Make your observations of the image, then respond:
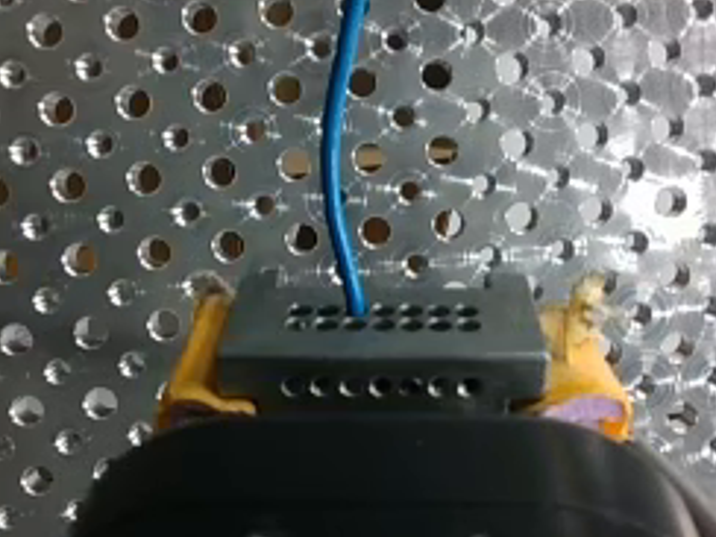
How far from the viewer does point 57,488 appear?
0.817 feet

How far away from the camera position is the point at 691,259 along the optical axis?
243 millimetres

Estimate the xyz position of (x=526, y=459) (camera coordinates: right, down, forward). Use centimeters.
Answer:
(1.6, 1.8, 8.2)

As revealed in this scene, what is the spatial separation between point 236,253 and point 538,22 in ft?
0.336

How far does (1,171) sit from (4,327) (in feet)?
0.138

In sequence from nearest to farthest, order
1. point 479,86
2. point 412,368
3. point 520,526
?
point 520,526
point 412,368
point 479,86

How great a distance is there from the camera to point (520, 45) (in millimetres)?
234

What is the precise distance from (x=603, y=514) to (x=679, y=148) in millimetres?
181

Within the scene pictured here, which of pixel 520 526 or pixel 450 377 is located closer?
pixel 520 526

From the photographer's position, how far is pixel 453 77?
0.235 m

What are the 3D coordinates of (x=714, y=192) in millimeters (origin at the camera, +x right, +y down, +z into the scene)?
(97, -21, 239)

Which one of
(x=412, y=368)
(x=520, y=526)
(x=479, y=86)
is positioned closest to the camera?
(x=520, y=526)

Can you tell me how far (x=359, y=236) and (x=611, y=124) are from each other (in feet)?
0.243

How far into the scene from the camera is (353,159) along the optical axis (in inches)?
9.40

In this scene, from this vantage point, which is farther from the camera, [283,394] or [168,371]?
[168,371]

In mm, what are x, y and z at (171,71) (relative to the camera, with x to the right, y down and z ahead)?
(-49, -52, 237)

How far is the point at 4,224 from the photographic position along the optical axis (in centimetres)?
24.1

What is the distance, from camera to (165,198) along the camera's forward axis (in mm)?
240

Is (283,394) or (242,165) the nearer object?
(283,394)

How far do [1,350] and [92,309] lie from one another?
27mm

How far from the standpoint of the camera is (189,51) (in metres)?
0.236

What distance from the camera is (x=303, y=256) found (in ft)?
0.790
